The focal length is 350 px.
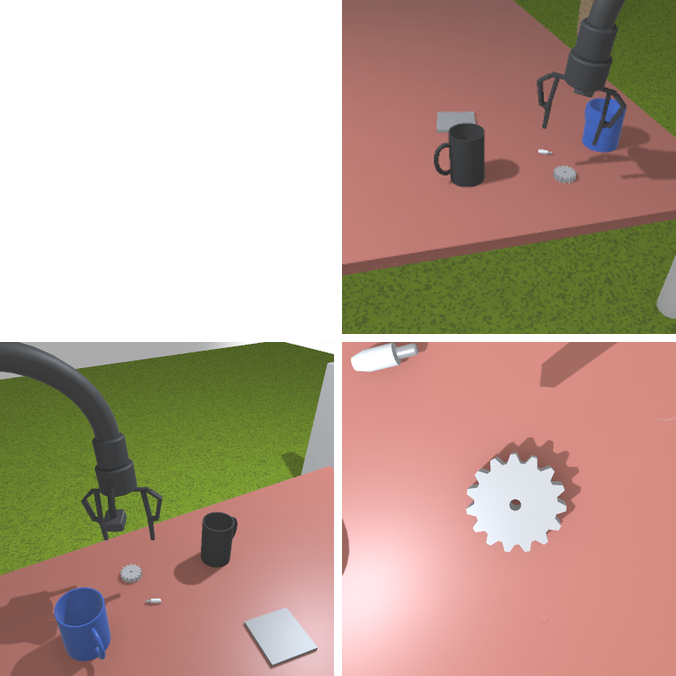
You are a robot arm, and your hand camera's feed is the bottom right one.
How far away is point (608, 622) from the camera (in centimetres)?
20.1

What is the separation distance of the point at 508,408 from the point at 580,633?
0.13 metres

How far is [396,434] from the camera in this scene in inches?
7.25

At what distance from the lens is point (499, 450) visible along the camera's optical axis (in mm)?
183

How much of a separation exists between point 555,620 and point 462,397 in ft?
0.44

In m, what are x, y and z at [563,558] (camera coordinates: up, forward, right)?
(-0.027, 0.194, 0.030)

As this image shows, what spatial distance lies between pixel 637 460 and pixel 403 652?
0.586 feet

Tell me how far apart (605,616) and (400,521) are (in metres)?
0.13

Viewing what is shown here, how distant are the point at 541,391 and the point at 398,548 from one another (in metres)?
0.12

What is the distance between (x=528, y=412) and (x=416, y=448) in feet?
0.21

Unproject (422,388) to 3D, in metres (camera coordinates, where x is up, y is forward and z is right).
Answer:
(0.063, 0.178, -0.045)

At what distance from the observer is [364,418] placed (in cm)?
18.3

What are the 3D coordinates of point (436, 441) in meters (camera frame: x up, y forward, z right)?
(0.036, 0.184, -0.039)

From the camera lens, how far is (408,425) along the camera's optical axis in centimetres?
18.3

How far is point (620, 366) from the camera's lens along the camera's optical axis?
170 mm

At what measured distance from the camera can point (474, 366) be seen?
174 millimetres

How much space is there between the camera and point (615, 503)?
0.607 feet

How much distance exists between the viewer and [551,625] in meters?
0.20
